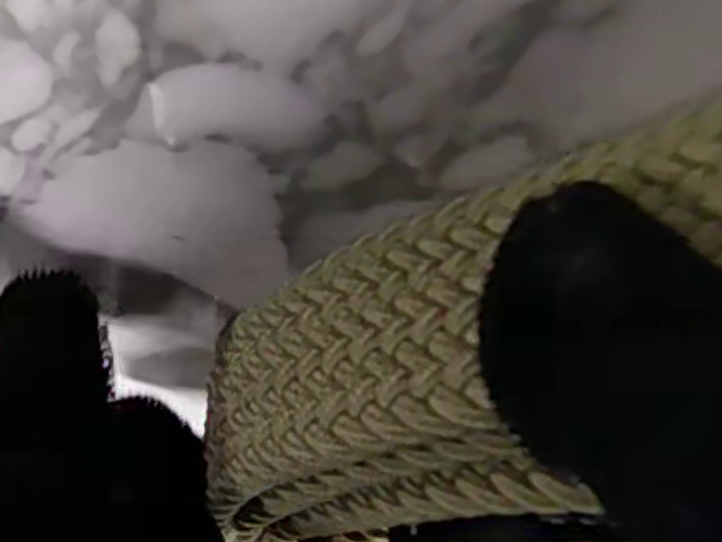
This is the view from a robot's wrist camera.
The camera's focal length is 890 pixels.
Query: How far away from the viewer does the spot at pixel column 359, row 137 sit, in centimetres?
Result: 11.2 cm.
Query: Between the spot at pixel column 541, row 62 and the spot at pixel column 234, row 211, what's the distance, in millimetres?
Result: 45 mm.
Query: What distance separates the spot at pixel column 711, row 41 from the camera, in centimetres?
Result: 10.1 cm.
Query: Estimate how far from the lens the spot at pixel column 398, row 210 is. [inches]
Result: 4.9 in.
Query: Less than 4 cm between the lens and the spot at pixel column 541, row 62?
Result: No.
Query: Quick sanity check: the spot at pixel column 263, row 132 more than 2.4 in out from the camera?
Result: Yes.
